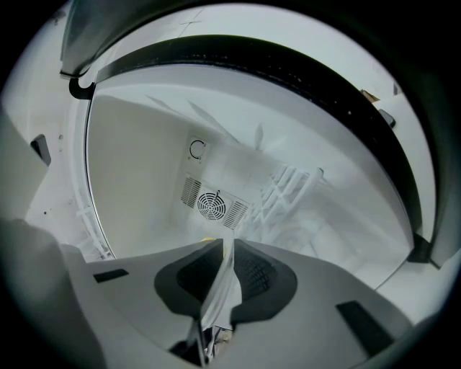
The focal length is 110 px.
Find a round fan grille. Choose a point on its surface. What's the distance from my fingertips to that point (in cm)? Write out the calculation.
Where the fingertips would meet: at (220, 236), depth ≈ 10.7 cm
Round fan grille: at (212, 207), depth ≈ 27.8 cm
Ahead = object depth - fingertip depth = 27.8 - 10.7 = 17.1 cm
Right of the fingertips ≈ -3.3 cm
Down from the fingertips ≈ 0.4 cm
Distance = sqrt(ahead^2 + right^2 + down^2) = sqrt(17.1^2 + (-3.3)^2 + 0.4^2) = 17.4 cm
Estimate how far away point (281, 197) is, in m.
0.10
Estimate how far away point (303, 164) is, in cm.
7.2
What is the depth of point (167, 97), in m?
0.05
